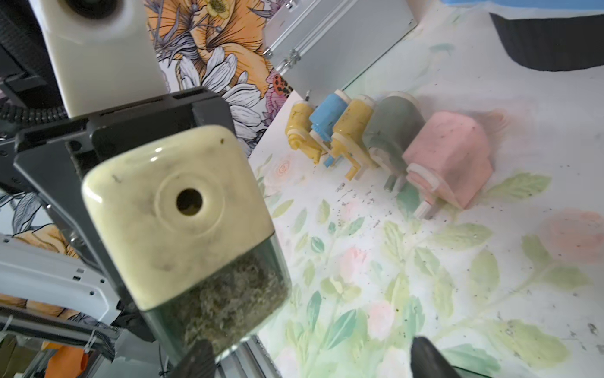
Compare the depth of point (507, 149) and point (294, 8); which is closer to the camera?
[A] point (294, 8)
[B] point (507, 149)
B
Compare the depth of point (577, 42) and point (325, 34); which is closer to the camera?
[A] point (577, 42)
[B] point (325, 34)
A
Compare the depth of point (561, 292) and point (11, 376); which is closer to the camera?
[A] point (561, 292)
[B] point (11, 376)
A
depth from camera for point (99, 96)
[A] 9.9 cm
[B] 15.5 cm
B
